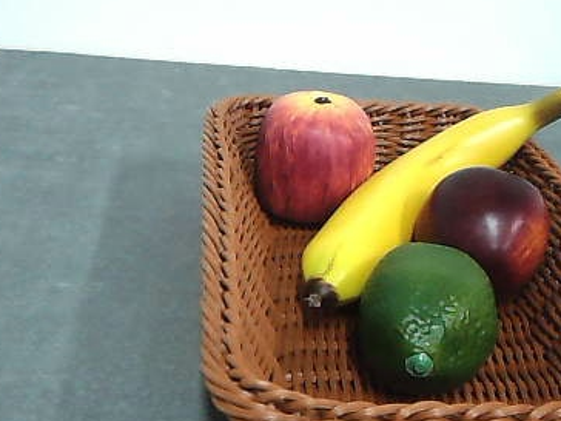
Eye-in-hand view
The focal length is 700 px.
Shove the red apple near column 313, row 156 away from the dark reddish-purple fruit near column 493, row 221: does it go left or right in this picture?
left
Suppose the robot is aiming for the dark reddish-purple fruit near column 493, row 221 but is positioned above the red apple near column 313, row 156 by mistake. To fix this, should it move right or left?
right
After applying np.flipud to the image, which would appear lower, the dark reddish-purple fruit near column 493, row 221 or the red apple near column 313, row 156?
the red apple
